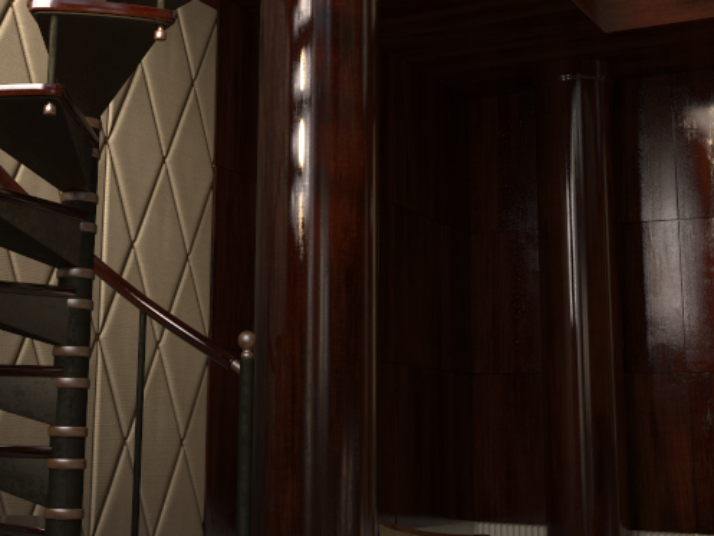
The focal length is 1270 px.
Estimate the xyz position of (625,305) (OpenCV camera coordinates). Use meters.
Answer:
(1.08, 0.15, 5.33)

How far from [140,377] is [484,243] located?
9.06ft

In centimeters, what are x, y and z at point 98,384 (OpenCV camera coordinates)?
(-75, 34, 366)

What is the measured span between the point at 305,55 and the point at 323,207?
1.27 ft

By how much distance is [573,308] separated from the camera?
5028mm

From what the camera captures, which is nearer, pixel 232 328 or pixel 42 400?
pixel 42 400

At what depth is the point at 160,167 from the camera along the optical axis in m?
3.99

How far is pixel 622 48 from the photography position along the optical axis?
16.4 ft

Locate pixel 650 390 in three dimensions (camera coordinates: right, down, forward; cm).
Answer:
(115, 48, 524)

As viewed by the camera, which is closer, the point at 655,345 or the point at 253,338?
the point at 253,338

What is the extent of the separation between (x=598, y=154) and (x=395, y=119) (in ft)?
2.66

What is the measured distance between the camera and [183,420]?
4.04 m

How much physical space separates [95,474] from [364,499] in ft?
3.15

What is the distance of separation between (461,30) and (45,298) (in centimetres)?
256

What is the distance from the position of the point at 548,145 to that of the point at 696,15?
0.79 meters

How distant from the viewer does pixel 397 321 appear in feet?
16.2

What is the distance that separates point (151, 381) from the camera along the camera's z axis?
3891 mm

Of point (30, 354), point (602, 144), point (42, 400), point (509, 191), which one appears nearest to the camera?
point (42, 400)

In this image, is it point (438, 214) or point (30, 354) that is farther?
point (438, 214)

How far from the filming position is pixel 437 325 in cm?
528

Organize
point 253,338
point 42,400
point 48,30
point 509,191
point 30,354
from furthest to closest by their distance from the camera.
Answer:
1. point 509,191
2. point 30,354
3. point 253,338
4. point 42,400
5. point 48,30

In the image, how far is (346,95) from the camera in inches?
123

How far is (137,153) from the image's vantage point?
12.7 ft
